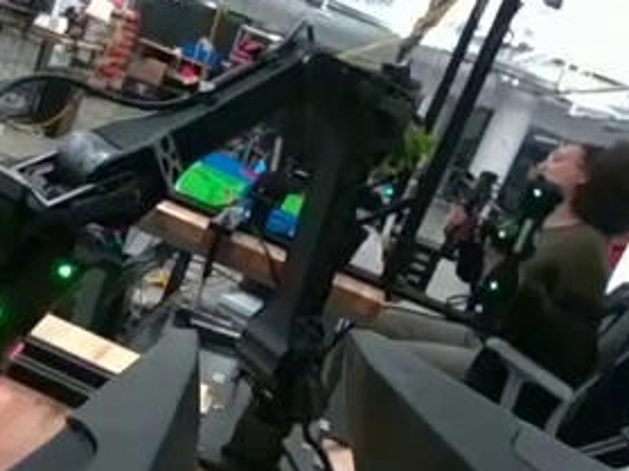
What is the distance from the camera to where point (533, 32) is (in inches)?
202.87

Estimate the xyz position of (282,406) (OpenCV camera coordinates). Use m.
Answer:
(-0.033, 0.166, 0.710)

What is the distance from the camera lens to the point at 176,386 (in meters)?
0.08

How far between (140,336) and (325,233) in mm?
2050

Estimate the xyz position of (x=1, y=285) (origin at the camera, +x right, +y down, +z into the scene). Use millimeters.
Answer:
(-189, 30, 420)

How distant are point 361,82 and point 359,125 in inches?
1.30

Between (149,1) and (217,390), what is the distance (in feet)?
15.99

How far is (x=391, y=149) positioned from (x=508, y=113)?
4.88 metres

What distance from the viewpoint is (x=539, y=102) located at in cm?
518.2

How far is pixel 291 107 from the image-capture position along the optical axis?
594 mm

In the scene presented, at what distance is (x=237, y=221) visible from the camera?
1771 millimetres

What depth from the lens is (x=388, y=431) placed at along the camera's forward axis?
88 millimetres

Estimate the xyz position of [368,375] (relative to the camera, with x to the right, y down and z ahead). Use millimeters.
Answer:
(6, 17, 93)

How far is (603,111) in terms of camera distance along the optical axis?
16.683 ft

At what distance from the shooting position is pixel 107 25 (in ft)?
16.95

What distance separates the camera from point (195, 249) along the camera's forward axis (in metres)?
1.70
